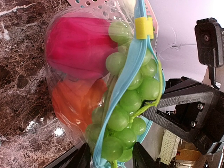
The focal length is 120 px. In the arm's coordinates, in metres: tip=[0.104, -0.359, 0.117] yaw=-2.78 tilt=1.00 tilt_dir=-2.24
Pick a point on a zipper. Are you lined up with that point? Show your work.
Zipper: pixel (139, 49)
Where the gripper would land if it went straight down: (111, 148)
Error right in the picture: about -0.004 m
Error up in the picture: about 0.076 m
Picture right, in the arm's axes = (cos(yaw), sin(yaw)) = (cos(-2.78), sin(-2.78)) = (-0.935, -0.354)
Picture up, in the arm's axes = (-sin(yaw), cos(yaw)) = (0.354, -0.935)
Move = error right * picture right + error up * picture up = -0.004 * (-0.935, -0.354) + 0.076 * (0.354, -0.935) = (0.031, -0.070) m
Goal = tip + move = (0.104, -0.359) + (0.031, -0.070) = (0.135, -0.429) m
Length of the move = sqrt(0.031^2 + (-0.070)^2) = 0.077 m
Lined up (within 0.02 m)? 0.077 >= 0.02, so no
